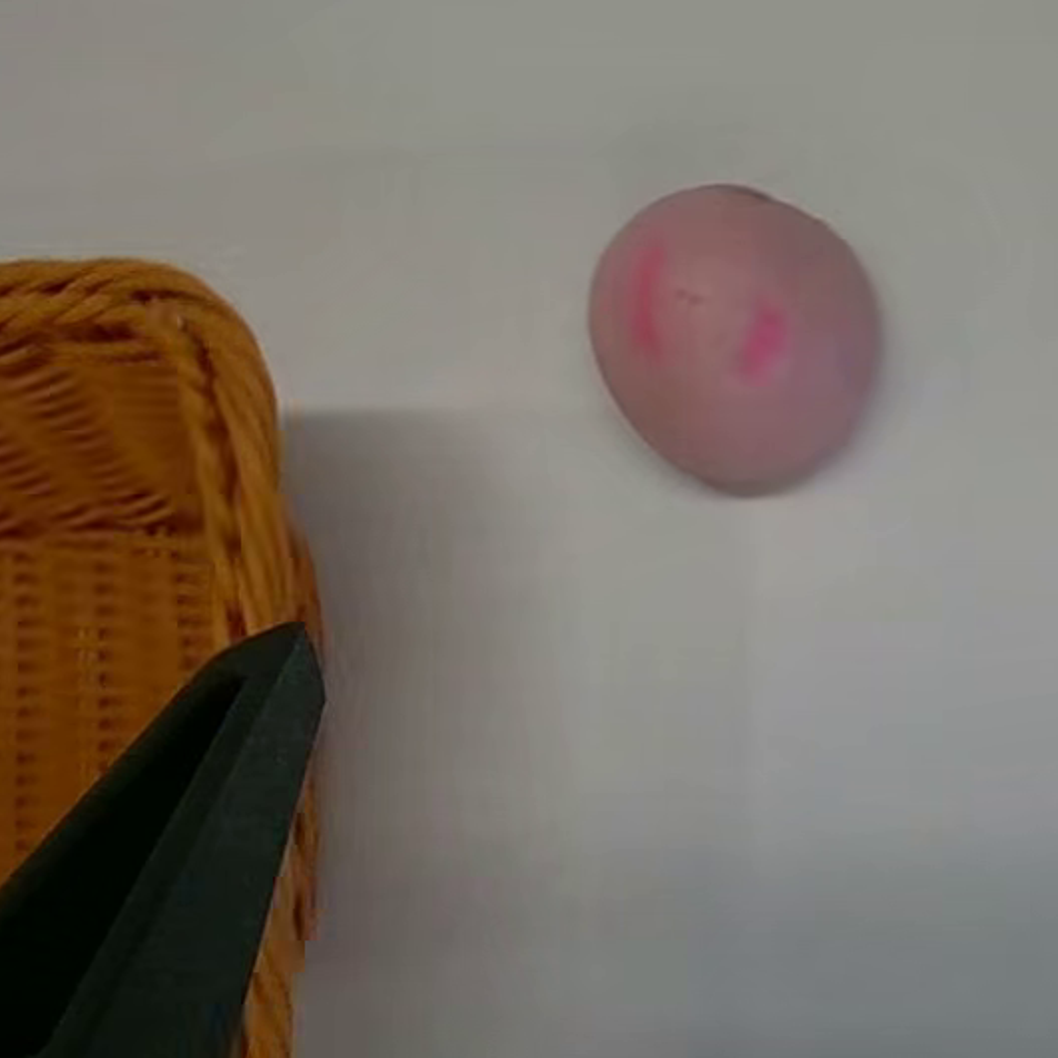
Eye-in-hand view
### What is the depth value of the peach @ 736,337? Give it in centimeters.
Around 28.6 cm.

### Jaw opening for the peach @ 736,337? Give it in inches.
About 2.9 in across.

